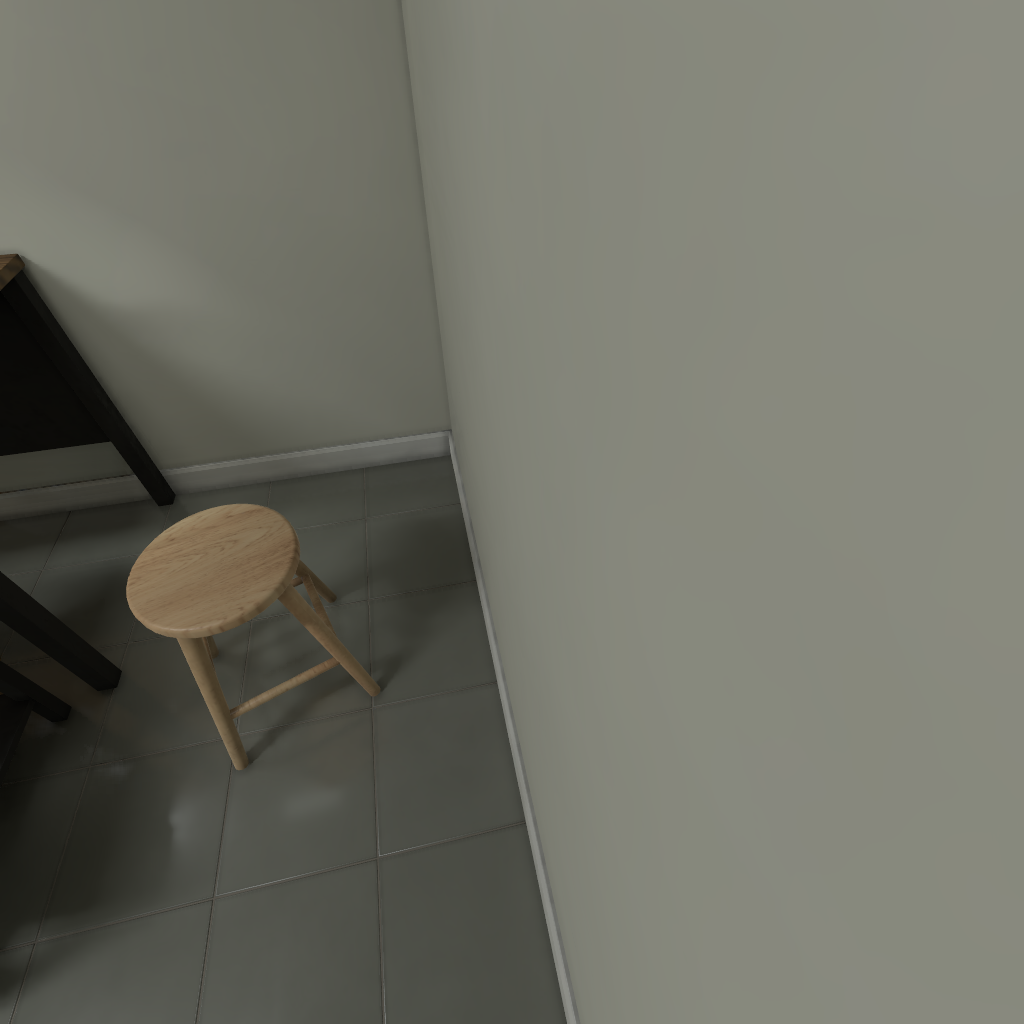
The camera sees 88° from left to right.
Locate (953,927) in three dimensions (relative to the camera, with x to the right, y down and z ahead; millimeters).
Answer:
(86, 81, 103)

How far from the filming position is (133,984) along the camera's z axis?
90.7 cm

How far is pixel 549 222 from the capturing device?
0.956 ft

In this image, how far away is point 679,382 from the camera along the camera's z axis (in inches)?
6.92

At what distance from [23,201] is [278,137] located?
0.55m

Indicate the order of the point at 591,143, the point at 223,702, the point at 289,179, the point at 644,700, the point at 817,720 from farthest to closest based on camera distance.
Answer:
the point at 289,179, the point at 223,702, the point at 644,700, the point at 591,143, the point at 817,720

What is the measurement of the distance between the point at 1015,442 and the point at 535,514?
0.41 metres

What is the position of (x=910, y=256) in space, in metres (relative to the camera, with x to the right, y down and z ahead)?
(0.068, -0.043, 0.090)

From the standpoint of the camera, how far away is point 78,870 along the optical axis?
1.02 m

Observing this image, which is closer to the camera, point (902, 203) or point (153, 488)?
point (902, 203)

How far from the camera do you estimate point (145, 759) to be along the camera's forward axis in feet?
3.79

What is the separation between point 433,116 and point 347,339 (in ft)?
2.54

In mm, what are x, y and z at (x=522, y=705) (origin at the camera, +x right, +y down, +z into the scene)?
(18, 326, 891)

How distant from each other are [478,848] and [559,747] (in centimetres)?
63.9

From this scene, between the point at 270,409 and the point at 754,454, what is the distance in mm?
1656

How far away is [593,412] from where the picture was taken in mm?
269

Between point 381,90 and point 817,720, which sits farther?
point 381,90

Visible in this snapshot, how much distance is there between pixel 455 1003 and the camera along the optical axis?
88.7 cm

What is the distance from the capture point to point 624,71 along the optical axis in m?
0.18

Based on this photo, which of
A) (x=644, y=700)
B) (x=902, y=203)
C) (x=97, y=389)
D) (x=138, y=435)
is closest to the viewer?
(x=902, y=203)

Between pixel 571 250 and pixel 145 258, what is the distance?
54.33 inches

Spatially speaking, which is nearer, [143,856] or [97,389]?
[143,856]

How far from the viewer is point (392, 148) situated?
3.841 feet
